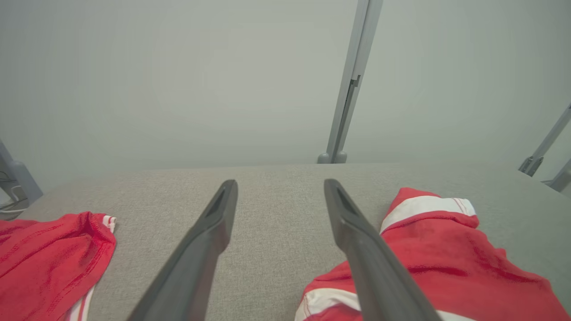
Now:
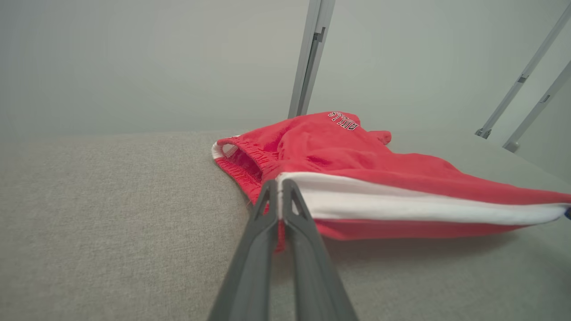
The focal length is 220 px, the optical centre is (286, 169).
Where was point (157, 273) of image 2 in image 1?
[243, 263]
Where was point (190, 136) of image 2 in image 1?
[253, 171]
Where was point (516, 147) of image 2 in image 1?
[569, 178]
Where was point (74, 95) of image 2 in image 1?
[165, 133]
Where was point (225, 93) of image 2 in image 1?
[275, 130]
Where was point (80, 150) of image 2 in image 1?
[185, 181]
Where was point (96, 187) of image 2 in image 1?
[200, 208]
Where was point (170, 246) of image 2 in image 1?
[249, 248]
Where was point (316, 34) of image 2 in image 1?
[352, 80]
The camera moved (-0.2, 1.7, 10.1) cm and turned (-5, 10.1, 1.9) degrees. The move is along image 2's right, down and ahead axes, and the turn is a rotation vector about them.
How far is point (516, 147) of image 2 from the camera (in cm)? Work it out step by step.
Match in image 1: (569, 178)
Lens distortion: too large to triangulate
Estimated depth ≈ 95.2 cm
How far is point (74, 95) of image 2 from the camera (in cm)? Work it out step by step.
Match in image 1: (165, 133)
Lens distortion: too large to triangulate
Estimated depth ≈ 46.0 cm
